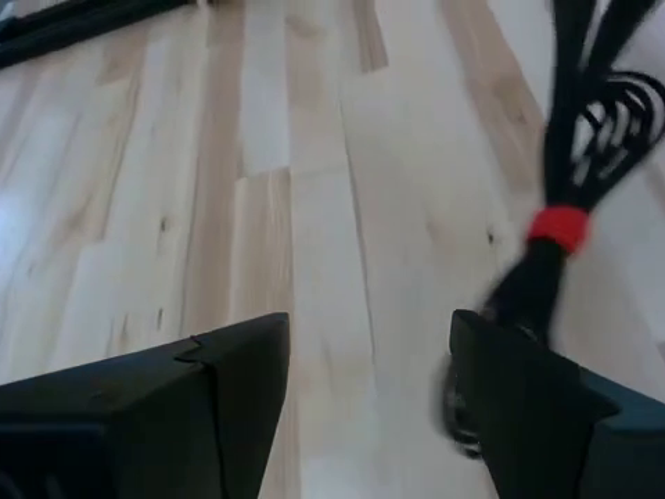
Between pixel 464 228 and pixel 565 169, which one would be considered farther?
pixel 464 228

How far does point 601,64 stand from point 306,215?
7.37 inches

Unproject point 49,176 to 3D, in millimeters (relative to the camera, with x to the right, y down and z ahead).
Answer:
(-267, -69, 418)

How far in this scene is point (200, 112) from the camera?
40.5 cm

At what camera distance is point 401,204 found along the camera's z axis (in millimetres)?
293

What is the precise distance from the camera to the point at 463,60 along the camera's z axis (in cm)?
35.0

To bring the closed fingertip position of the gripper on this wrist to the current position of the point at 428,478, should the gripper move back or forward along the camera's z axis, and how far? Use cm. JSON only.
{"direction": "forward", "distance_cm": 9.7}

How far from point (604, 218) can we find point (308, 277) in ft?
0.570

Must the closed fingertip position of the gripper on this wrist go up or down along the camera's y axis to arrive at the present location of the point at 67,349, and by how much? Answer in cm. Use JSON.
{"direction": "down", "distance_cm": 4.9}

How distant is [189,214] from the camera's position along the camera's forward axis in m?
0.340

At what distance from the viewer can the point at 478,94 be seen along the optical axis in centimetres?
32.7

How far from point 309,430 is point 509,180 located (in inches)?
7.46

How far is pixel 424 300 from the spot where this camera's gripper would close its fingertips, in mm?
150

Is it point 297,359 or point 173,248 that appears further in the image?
point 173,248

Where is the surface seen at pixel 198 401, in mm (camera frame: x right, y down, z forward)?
(-18, 21, 61)

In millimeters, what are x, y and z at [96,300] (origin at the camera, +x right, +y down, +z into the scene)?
(-171, 37, 320)

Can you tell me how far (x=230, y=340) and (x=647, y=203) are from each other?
258mm

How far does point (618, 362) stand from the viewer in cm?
21.1

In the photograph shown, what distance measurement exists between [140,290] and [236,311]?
0.266ft

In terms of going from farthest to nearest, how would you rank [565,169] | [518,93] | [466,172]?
[518,93] → [466,172] → [565,169]

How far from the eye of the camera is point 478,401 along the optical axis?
0.088 m

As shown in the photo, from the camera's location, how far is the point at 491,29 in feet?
1.183

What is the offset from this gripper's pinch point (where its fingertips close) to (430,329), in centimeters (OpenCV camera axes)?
(4.4, 2.3, 13.4)

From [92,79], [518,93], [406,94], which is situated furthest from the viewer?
[92,79]

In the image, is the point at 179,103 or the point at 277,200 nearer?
the point at 277,200

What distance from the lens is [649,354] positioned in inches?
8.25

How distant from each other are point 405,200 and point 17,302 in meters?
0.303
